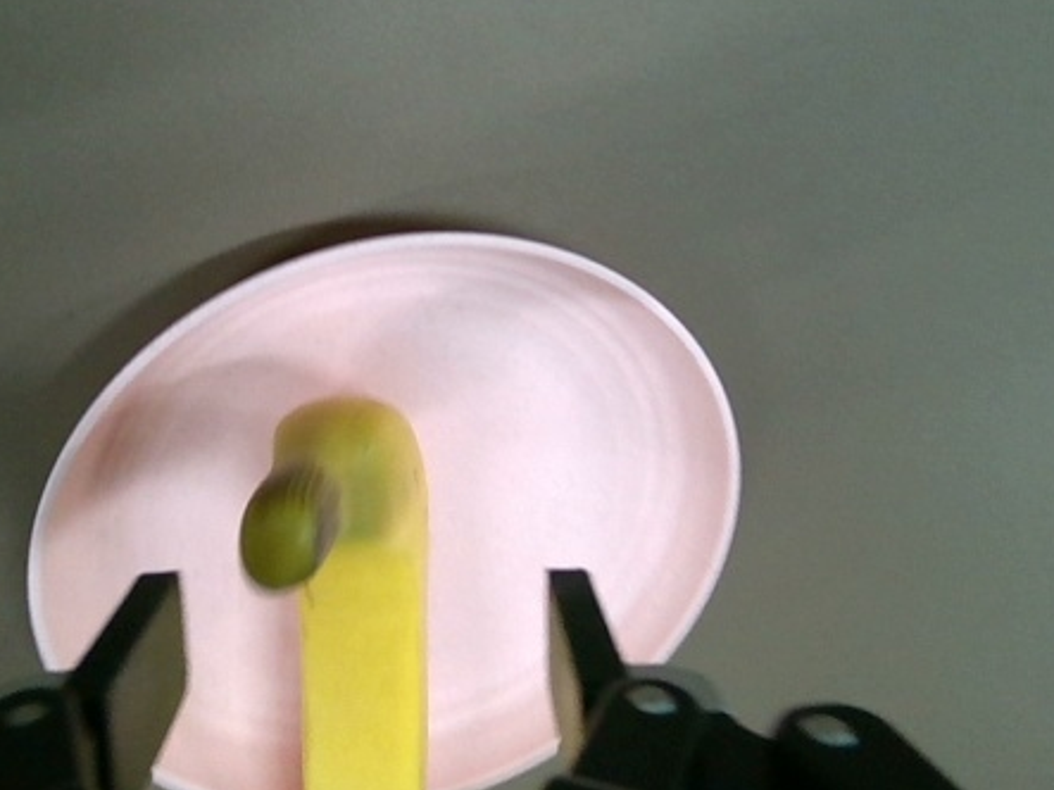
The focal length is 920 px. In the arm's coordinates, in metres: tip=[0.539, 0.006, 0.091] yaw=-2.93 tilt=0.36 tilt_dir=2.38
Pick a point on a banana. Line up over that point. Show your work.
Banana: at (336, 522)
Going straight down, the gripper lands at: (333, 478)
Offset right in the image: about -0.002 m
Offset up in the image: about 0.008 m, ignoring height (the point only appears below the landing spot because of the viewpoint)
Image right, in the arm's axes = (cos(yaw), sin(yaw)) = (cos(-2.93), sin(-2.93)) = (-0.978, -0.210)
Image up, in the arm's axes = (-sin(yaw), cos(yaw)) = (0.210, -0.978)
Move = offset right * image right + offset up * image up = -0.002 * (-0.978, -0.210) + 0.008 * (0.210, -0.978) = (0.004, -0.007) m
New position = tip + move = (0.539, 0.006) + (0.004, -0.007) = (0.543, -0.001) m
Distance to move = sqrt(0.004^2 + (-0.007)^2) = 0.008 m
Lined up before moving (within 0.02 m)? 0.008 < 0.02, so yes
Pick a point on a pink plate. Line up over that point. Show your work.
Pink plate: at (565, 403)
Going straight down, the gripper lands at: (333, 478)
Offset right in the image: about 0.069 m
Offset up in the image: about -0.016 m, ignoring height (the point only appears above the landing spot because of the viewpoint)
Image right, in the arm's axes = (cos(yaw), sin(yaw)) = (cos(-2.93), sin(-2.93)) = (-0.978, -0.210)
Image up, in the arm's axes = (-sin(yaw), cos(yaw)) = (0.210, -0.978)
Move = offset right * image right + offset up * image up = 0.069 * (-0.978, -0.210) + (-0.016) * (0.210, -0.978) = (-0.071, 0.001) m
New position = tip + move = (0.539, 0.006) + (-0.071, 0.001) = (0.468, 0.007) m
Distance to move = sqrt((-0.071)^2 + 0.001^2) = 0.071 m
Lined up before moving (within 0.02 m)? 0.071 >= 0.02, so no
